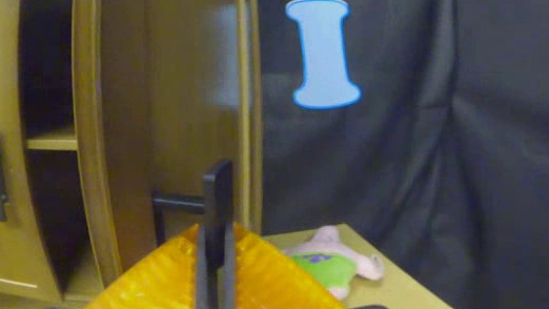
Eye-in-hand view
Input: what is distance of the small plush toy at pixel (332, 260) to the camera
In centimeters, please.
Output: 60 cm
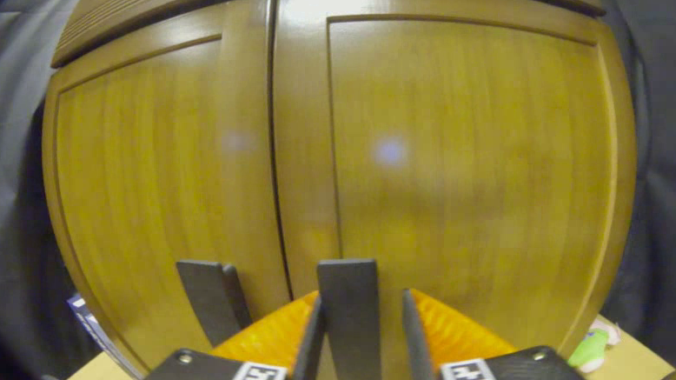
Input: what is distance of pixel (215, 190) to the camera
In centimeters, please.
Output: 17 cm
